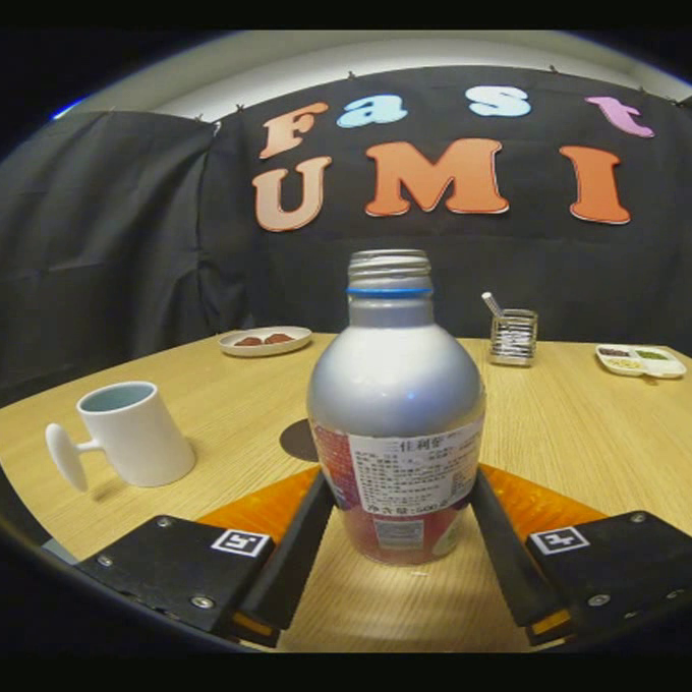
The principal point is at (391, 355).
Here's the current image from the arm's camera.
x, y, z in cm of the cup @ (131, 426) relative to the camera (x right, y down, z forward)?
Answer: -19.0, 6.0, 18.3
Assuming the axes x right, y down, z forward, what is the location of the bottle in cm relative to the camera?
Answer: 0.2, 1.3, 9.9
